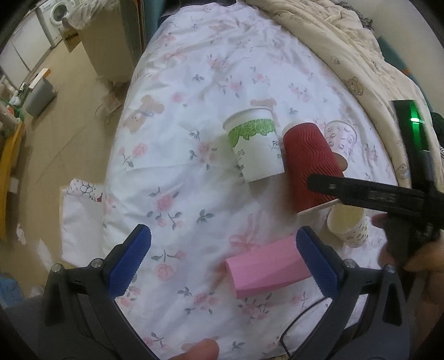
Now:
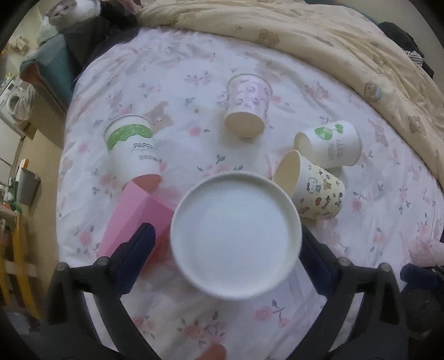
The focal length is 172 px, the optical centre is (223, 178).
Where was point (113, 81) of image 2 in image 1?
[216, 42]
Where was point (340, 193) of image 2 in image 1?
[367, 235]
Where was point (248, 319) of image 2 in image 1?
[286, 302]
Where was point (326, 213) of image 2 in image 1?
[355, 244]
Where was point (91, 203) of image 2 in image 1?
[183, 166]
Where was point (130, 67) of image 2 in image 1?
[235, 38]
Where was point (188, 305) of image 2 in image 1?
hidden
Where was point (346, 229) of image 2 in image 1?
[354, 258]
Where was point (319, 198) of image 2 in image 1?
[360, 234]
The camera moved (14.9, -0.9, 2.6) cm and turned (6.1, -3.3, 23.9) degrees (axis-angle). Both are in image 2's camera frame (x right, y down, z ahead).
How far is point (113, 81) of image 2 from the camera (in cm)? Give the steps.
Same point in image 1: (216, 42)
Lens distortion: too large to triangulate
Depth ≈ 29.4 cm
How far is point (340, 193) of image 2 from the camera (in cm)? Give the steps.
Same point in image 1: (367, 235)
Lens distortion: too large to triangulate
Depth ≈ 14.9 cm
